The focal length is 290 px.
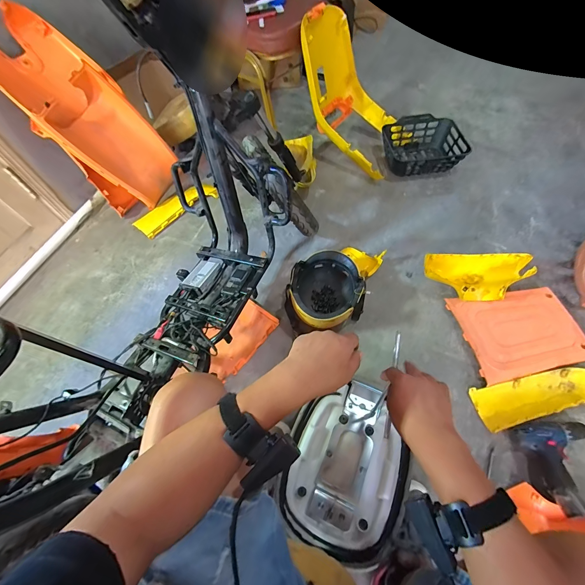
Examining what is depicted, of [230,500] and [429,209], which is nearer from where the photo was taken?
[230,500]

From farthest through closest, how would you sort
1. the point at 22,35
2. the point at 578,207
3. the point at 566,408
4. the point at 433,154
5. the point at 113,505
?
the point at 433,154
the point at 578,207
the point at 22,35
the point at 566,408
the point at 113,505

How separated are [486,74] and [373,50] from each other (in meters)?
0.72

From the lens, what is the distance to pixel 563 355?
80.7 centimetres

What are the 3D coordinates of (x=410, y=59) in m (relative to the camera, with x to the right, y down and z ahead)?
(0.725, -1.437, 1.742)

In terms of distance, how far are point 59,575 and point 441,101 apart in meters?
1.99

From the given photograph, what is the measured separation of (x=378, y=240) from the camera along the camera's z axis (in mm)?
1075

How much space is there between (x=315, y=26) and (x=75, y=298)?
4.493 feet

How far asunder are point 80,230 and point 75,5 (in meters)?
0.80

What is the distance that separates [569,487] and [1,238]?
1.77m

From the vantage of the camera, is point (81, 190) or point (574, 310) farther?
point (81, 190)

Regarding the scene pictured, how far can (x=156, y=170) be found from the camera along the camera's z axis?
116.3 centimetres

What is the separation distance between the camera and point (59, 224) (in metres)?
1.16

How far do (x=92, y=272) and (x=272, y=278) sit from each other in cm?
69.3

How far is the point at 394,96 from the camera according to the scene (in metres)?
1.52

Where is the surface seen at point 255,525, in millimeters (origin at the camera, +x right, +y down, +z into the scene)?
(-50, 315, 389)

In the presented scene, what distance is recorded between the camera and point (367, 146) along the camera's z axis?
1372 mm

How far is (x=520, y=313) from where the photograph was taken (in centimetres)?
86.0

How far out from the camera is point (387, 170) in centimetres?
125.4

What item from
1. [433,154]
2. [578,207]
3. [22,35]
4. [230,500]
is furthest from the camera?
[433,154]

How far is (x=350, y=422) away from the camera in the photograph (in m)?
0.71

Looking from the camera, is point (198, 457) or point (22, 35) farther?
point (22, 35)

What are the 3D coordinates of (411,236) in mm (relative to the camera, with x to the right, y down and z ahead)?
(446, -213, 1070)
